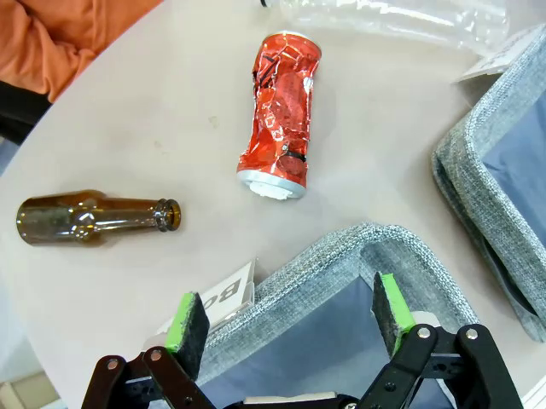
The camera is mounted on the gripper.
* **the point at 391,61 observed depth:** 25 centimetres
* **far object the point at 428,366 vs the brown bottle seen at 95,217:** the brown bottle seen at 95,217
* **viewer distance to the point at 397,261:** 19 centimetres
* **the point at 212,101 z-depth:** 27 centimetres
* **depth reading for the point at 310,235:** 25 centimetres
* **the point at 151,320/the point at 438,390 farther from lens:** the point at 151,320
